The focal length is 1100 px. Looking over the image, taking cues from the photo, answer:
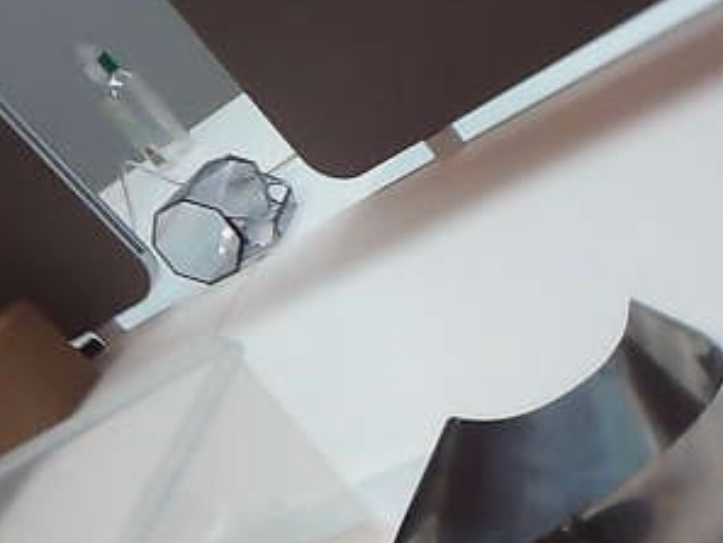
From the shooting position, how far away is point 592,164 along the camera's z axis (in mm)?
618

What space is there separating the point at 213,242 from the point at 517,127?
0.290 meters

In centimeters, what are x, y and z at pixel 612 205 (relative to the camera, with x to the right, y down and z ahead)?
(12.7, -3.3, 56.1)

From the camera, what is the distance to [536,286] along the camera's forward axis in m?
0.543

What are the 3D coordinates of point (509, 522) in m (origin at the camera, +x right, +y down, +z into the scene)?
(0.053, 0.089, 0.389)

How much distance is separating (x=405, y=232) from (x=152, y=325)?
33.2cm

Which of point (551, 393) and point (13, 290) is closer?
point (551, 393)

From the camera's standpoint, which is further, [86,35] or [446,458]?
[86,35]

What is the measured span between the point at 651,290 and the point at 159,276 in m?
0.654

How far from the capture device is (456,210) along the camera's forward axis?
0.703 m

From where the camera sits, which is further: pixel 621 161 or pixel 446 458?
pixel 621 161

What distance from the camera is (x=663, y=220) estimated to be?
0.512 m

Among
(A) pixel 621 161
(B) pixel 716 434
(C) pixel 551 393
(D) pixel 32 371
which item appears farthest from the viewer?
(D) pixel 32 371

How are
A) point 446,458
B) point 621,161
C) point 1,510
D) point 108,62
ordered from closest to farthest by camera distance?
point 446,458 → point 1,510 → point 621,161 → point 108,62

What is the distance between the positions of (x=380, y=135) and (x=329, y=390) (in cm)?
24.1

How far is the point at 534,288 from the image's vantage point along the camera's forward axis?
543 millimetres

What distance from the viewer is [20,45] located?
93.75 inches

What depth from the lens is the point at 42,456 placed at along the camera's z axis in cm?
51.9

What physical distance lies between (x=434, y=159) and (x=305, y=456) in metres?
0.411

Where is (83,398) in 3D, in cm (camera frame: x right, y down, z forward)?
(-23.4, 10.7, 93.5)

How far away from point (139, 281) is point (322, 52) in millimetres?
289

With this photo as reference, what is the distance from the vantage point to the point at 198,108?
2330 millimetres

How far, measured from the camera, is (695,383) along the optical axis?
1.173 ft
